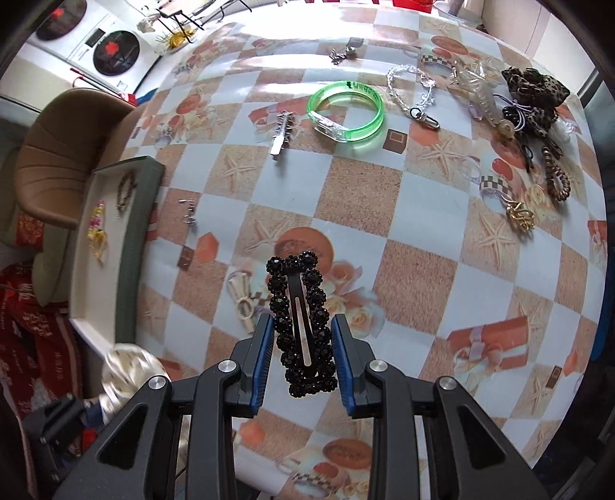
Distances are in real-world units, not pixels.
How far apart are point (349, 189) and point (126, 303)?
0.977 feet

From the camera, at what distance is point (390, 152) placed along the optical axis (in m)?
0.190

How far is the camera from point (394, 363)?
0.575ft

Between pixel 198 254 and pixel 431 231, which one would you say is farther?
pixel 198 254

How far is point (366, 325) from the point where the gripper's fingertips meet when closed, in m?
0.078

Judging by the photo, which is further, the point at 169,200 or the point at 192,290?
the point at 169,200

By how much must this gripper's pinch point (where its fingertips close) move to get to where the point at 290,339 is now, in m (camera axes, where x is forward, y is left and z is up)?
(-0.011, 0.007, -0.003)

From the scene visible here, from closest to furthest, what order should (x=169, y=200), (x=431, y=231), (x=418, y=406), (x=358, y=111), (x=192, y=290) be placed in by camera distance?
(x=418, y=406) → (x=431, y=231) → (x=358, y=111) → (x=192, y=290) → (x=169, y=200)

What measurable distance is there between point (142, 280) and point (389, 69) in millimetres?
406

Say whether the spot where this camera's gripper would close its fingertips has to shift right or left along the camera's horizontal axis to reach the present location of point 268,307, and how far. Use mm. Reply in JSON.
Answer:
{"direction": "left", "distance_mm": 31}

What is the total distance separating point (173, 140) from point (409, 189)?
31.3 cm

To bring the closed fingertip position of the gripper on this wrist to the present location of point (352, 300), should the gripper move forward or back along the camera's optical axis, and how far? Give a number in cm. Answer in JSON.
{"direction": "forward", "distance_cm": 6.1}

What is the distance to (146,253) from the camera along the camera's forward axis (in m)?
0.264

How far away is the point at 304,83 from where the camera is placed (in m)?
0.221

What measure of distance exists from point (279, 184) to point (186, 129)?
18.7 centimetres

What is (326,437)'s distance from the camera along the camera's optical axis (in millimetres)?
183

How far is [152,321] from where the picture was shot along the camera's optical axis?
0.252m

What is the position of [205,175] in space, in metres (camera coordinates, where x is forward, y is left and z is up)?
(0.245, 0.110, 0.101)

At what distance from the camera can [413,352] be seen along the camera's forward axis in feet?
0.565

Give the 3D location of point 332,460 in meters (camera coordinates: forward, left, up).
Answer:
(0.177, -0.031, -0.200)

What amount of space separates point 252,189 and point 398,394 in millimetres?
214

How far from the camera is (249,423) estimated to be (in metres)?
0.205

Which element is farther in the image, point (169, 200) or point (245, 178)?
point (169, 200)

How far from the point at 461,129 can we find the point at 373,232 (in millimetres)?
150

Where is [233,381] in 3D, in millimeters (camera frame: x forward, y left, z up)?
(73, 24, -42)

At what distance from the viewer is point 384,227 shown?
188mm

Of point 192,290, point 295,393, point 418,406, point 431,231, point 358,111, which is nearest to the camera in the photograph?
point 418,406
